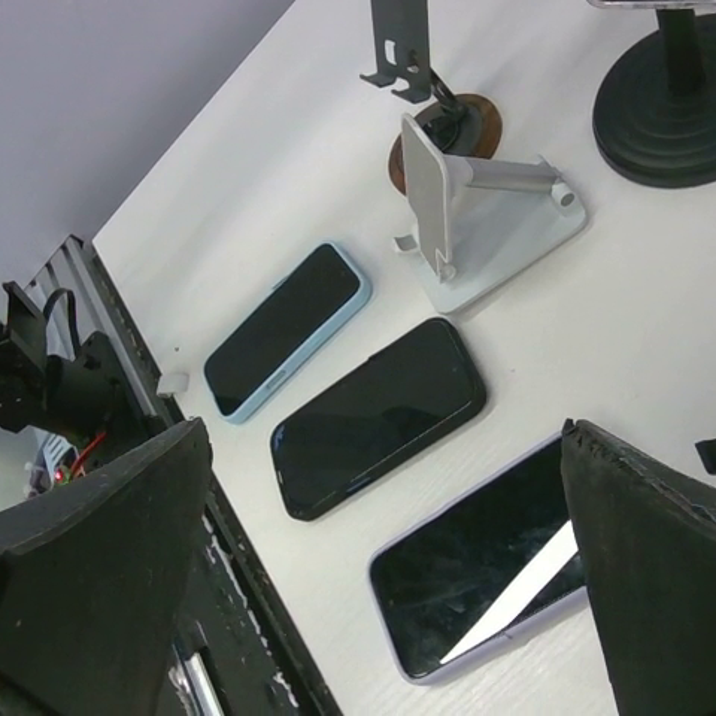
<question>Whats the length of the phone at (x=409, y=396)</question>
<answer>152 mm, roughly.</answer>
<question>How do the black stand at (x=698, y=97) and the brown disc compare, which is closer to the camera?</question>
<answer>Closer: the black stand</answer>
<question>What's the distance from my viewpoint to the phone at (x=409, y=396)?</question>
<answer>I'd estimate 400 mm.</answer>
